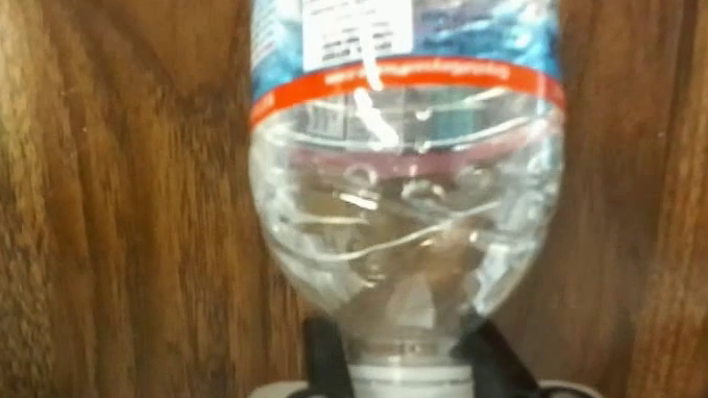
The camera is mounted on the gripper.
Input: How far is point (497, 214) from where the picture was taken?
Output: Around 15.3 cm.
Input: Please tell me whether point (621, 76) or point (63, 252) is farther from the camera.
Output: Point (621, 76), it's more distant.
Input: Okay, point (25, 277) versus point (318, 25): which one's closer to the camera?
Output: Point (318, 25) is the nearer one.
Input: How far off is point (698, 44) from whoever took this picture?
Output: Roughly 26.5 cm from the viewpoint.
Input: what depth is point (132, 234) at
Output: Approximately 21.6 cm.
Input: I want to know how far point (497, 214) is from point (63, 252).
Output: About 12.5 cm.
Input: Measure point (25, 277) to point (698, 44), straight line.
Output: It comes to 22.1 cm.
